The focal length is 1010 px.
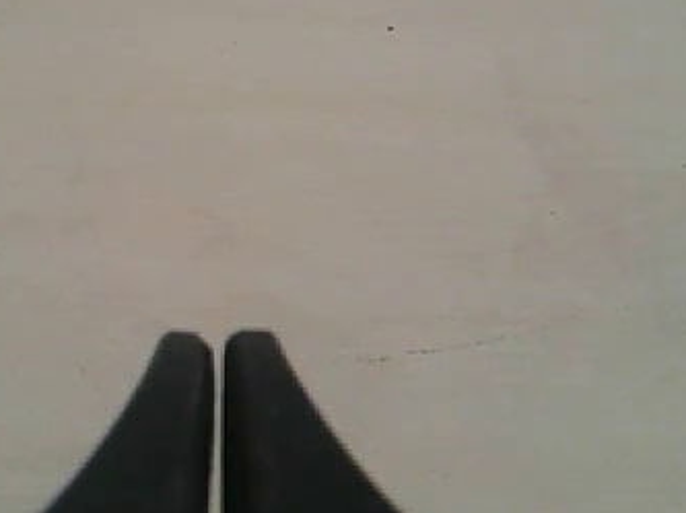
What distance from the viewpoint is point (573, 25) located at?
1.728ft

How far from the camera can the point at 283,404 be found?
100 millimetres

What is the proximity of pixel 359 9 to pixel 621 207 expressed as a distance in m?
0.19

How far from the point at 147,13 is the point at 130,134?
110mm

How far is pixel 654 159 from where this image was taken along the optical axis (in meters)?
0.44

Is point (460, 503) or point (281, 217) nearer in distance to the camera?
point (460, 503)

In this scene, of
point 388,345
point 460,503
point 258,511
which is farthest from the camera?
point 388,345

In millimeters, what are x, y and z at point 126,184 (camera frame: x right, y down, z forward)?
(-89, -29, 411)

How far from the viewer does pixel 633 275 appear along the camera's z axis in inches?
15.36

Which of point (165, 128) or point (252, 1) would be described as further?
point (252, 1)

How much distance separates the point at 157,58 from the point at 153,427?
41.4cm

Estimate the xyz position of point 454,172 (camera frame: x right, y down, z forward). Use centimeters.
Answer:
(4.6, -3.5, 43.0)

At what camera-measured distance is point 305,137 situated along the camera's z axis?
1.452 feet

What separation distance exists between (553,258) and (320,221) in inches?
3.47

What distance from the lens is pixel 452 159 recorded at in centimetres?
43.6

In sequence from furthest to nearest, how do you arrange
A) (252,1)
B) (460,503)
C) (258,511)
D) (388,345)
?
1. (252,1)
2. (388,345)
3. (460,503)
4. (258,511)

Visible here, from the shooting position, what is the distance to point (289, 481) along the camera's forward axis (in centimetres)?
8.6

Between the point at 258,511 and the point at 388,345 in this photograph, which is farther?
the point at 388,345

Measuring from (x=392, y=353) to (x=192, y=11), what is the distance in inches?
9.88

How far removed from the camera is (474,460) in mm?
324

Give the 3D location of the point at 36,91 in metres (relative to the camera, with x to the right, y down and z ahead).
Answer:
(-0.142, -0.076, 0.457)

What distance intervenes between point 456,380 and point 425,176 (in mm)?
108

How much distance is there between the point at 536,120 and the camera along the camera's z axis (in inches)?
18.18
